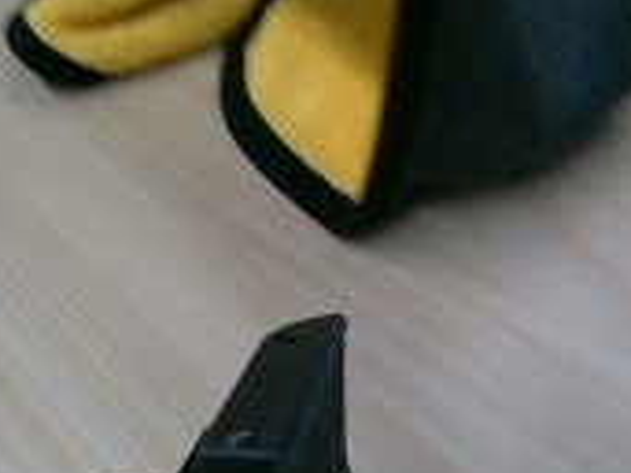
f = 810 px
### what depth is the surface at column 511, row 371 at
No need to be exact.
Approximately 16 cm.

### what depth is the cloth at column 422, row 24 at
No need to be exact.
Approximately 17 cm.

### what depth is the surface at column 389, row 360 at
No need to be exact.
Approximately 17 cm.

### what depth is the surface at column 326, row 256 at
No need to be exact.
Approximately 19 cm.

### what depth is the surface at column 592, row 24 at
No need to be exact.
Approximately 19 cm.

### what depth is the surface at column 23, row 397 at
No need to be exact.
Approximately 18 cm.

